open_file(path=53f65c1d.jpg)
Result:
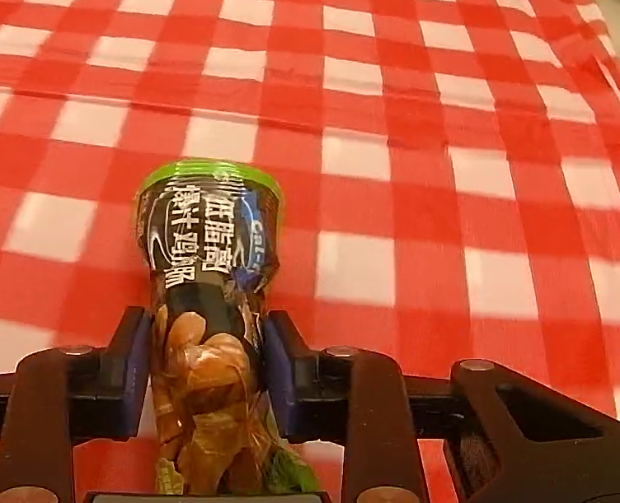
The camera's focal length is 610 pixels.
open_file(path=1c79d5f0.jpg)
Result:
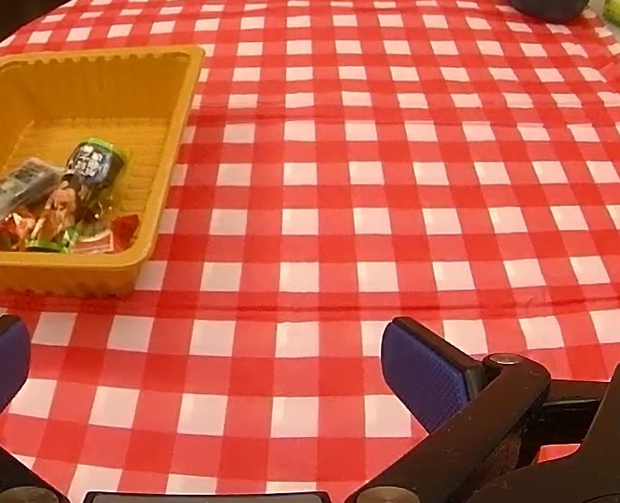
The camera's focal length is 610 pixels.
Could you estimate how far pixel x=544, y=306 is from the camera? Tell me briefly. Around 41.8cm.
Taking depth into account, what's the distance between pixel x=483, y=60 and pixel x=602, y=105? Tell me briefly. My estimate is 14.4cm.
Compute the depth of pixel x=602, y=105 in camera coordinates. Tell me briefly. Depth: 57.9cm.
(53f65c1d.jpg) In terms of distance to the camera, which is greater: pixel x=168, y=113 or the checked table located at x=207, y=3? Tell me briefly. It would be the checked table located at x=207, y=3.
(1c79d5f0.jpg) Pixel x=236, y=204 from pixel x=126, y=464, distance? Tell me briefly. approx 23.1cm
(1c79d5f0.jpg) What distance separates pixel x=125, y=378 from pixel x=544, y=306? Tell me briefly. I'd say 29.0cm.
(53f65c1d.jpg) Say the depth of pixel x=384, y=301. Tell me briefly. The depth is 21.1cm.
